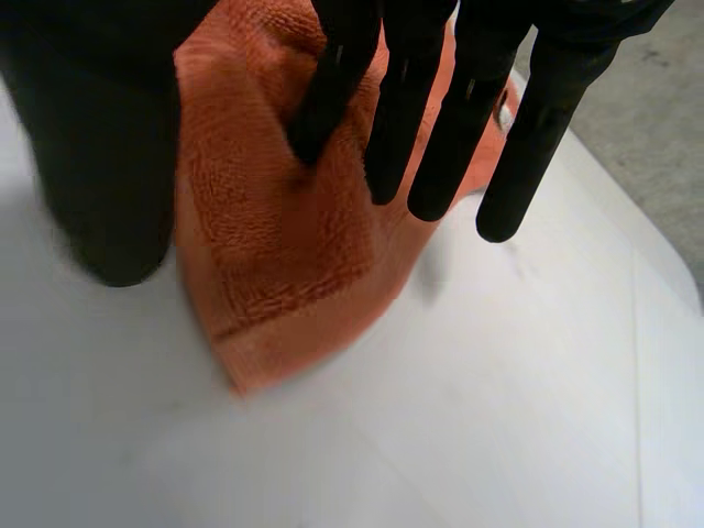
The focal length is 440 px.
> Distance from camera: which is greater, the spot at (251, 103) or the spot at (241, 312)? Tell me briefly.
The spot at (251, 103), I'd say.
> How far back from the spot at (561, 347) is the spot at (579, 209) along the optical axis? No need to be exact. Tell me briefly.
The gap is 14 centimeters.
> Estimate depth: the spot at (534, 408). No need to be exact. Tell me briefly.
Maybe 17 centimeters.
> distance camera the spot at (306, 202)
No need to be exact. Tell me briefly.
14 centimeters from the camera.
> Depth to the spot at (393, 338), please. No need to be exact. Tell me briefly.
15 centimeters or so.
